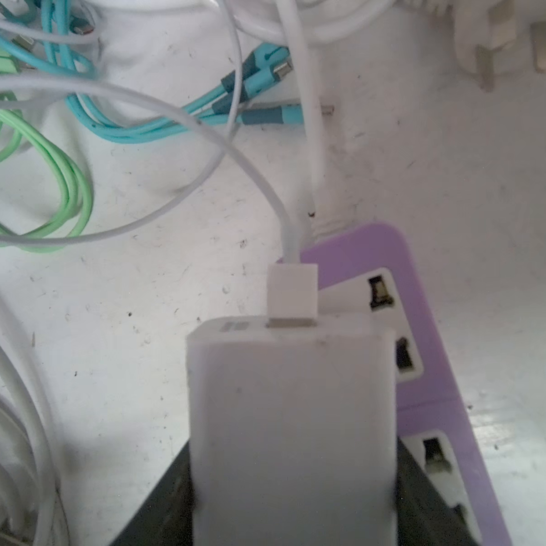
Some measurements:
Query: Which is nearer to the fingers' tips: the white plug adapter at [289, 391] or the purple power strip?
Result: The white plug adapter.
